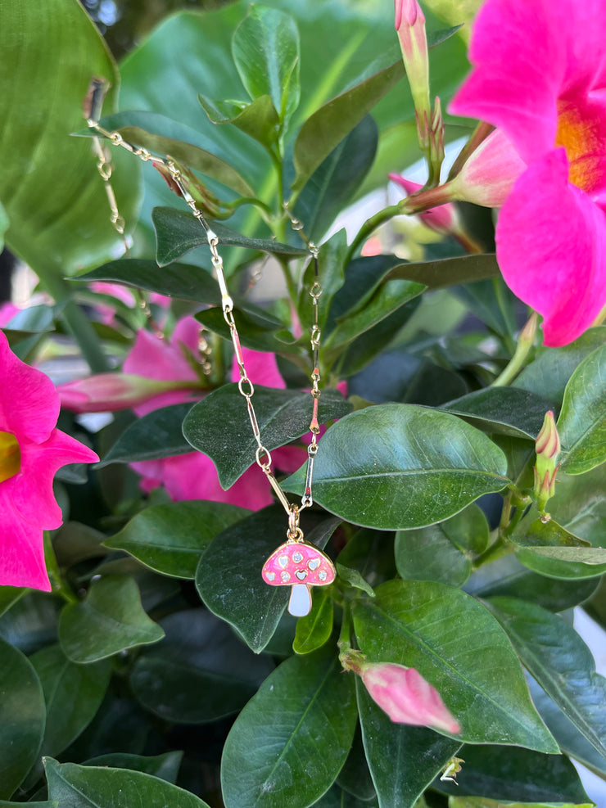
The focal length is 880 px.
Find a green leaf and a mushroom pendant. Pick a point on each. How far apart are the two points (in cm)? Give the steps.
Green leaf: pixel (402, 467), depth ≈ 19.2 cm
Mushroom pendant: pixel (298, 572), depth ≈ 19.2 cm
Difference across the image ≈ 3.2 cm
Depth difference = 19.2 − 19.2 = 0.0 cm
Total distance = √(difference across the image² + depth difference²) = √(3.2² + 0.0²) = 3.2 cm
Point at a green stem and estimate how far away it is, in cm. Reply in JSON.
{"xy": [76, 322], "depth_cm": 32.5}
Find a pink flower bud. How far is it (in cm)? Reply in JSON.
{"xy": [115, 391], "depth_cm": 25.5}
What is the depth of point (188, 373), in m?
0.28
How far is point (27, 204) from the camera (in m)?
0.29
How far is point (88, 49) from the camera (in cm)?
25.8
